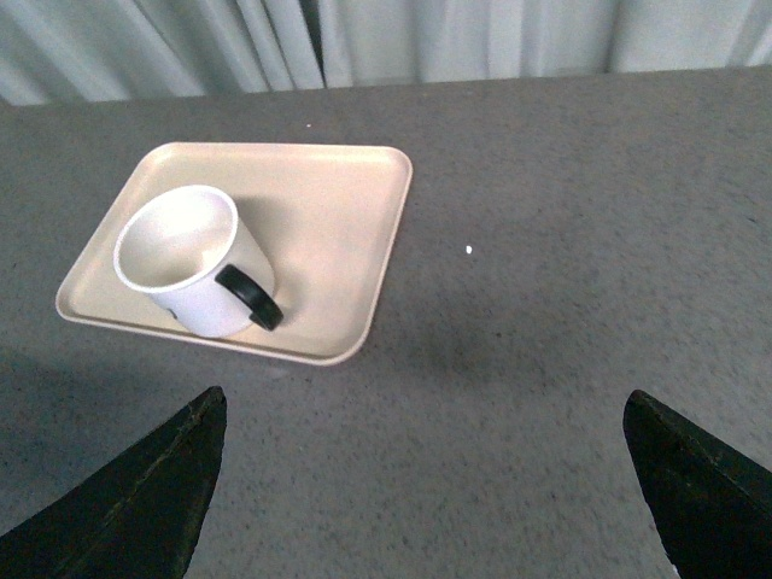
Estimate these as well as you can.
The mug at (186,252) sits 340 millimeters from the gripper's fingertips.
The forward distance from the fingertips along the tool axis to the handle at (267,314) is 214 millimeters.
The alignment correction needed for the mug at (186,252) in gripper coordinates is 172 millimeters to the left and 95 millimeters down.
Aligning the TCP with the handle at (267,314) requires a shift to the left.
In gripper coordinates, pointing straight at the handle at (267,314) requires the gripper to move down.
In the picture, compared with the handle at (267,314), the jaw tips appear lower.
